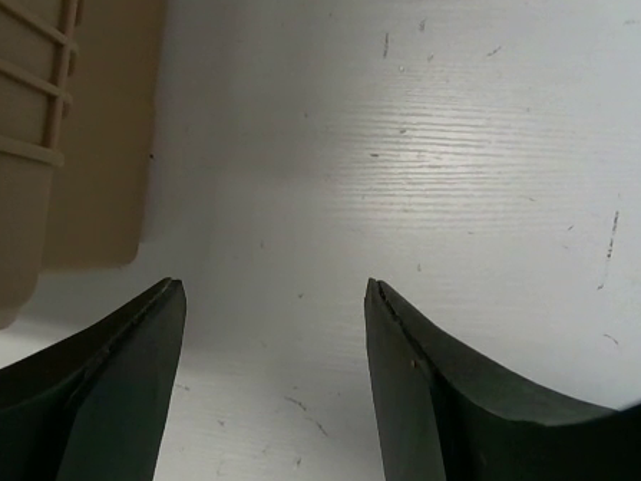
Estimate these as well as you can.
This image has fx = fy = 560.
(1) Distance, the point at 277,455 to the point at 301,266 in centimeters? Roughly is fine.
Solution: The distance is about 12 cm.
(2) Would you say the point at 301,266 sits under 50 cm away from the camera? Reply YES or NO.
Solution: YES
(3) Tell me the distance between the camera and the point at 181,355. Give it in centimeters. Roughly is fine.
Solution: About 37 cm.
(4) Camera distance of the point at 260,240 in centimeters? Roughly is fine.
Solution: Roughly 36 cm.
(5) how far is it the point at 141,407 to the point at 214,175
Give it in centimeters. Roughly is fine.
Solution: Close to 27 cm.
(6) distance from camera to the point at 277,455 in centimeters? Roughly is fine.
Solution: 36 cm.
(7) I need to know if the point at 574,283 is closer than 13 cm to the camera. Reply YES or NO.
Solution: NO
